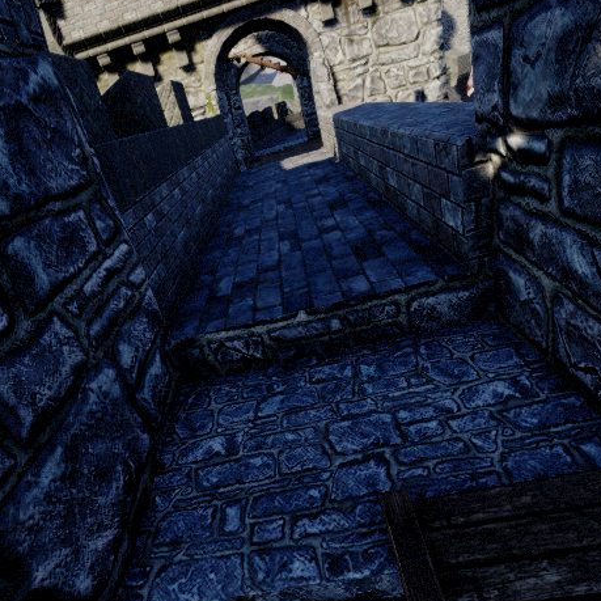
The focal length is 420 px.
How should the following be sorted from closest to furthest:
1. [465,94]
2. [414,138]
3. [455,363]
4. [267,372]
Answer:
[455,363]
[267,372]
[414,138]
[465,94]

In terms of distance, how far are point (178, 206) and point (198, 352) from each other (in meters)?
2.28

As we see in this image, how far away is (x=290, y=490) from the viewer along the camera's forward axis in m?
2.56

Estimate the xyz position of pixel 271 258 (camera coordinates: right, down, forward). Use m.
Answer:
(-0.37, -0.50, 4.96)

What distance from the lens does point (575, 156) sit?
222 centimetres

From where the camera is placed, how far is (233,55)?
1812 centimetres

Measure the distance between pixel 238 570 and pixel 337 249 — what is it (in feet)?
10.7

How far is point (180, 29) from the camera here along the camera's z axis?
10697mm

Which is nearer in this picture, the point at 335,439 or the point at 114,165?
the point at 335,439

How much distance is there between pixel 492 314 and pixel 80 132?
3550 mm

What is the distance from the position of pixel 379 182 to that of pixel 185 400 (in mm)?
4134

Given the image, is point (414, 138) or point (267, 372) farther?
point (414, 138)

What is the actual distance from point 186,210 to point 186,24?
7.97 m

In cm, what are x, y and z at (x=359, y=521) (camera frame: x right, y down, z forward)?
(30, 119, 230)

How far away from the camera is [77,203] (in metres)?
2.62

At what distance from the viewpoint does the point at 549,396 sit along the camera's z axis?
282 centimetres

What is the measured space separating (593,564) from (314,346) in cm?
224

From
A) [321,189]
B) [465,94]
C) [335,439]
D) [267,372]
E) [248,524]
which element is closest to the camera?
[248,524]

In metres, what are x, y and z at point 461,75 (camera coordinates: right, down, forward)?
(11.04, -15.73, 30.25)

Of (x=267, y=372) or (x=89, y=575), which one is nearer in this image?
(x=89, y=575)

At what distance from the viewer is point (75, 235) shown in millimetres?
2501

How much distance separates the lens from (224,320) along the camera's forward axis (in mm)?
3772

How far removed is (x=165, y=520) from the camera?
2.54m
